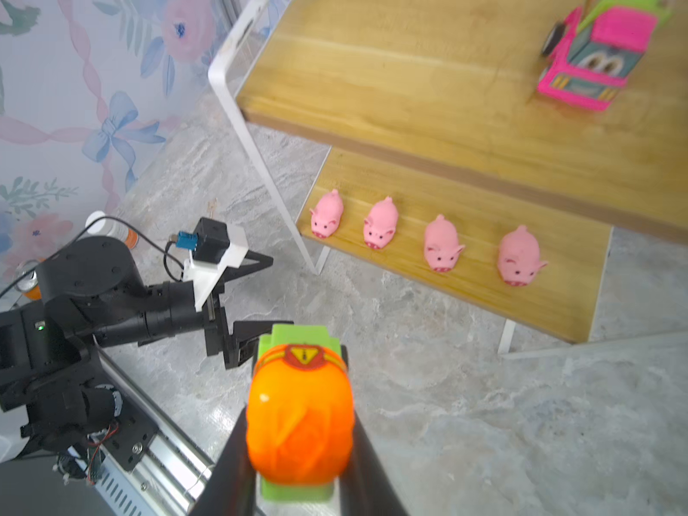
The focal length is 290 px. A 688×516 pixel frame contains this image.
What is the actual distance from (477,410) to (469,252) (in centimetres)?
22.9

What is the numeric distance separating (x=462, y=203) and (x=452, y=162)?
0.196 meters

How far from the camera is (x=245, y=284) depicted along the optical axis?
0.483 meters

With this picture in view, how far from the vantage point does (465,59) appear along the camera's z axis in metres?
0.170

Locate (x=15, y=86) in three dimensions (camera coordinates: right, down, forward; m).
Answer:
(-0.502, -0.249, 0.364)

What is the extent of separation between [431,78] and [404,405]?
38.6 centimetres

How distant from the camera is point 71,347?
0.232 m

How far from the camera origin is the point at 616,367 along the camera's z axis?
43.8 centimetres

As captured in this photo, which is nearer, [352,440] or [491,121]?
[352,440]

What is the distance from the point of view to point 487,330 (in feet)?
1.494

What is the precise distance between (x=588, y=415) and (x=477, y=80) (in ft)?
1.445

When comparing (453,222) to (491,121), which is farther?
(453,222)

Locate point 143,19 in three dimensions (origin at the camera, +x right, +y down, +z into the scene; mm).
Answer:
(-386, -433, 500)

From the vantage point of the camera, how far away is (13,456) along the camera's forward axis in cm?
27.3

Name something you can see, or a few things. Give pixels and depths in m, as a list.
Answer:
- orange-topped green truck (298, 415): 0.066 m

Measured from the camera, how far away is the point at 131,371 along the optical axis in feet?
1.452

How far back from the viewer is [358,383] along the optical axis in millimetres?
435

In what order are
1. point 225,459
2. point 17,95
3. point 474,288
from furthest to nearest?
point 17,95 > point 474,288 > point 225,459
